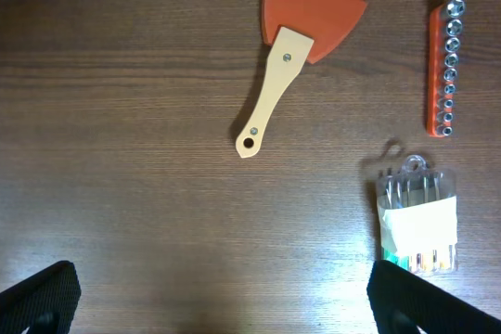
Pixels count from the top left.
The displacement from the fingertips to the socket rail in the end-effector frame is 0.209 m right, 0.038 m up and 0.222 m forward.
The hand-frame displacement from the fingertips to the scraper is 0.060 m right, 0.022 m up and 0.227 m forward.
